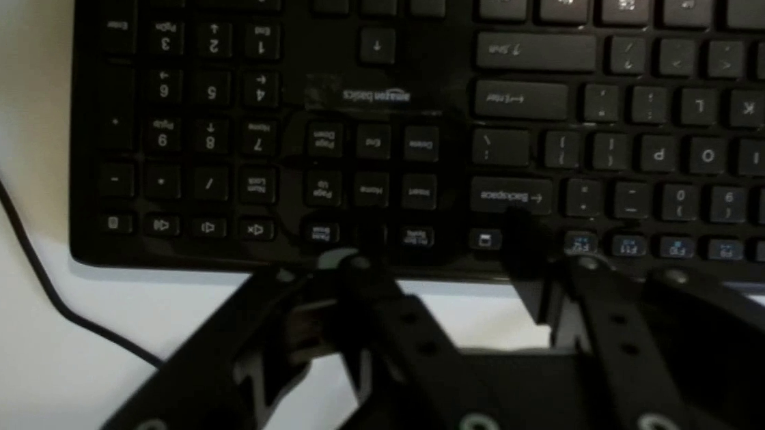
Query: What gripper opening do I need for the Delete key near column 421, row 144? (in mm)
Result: 13
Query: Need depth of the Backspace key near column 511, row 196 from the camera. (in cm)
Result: 19.9
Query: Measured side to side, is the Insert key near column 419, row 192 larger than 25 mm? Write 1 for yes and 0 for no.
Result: 0
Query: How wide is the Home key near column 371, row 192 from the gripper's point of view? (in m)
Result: 0.014
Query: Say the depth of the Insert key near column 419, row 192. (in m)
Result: 0.200
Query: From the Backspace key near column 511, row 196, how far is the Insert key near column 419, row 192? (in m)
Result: 0.036
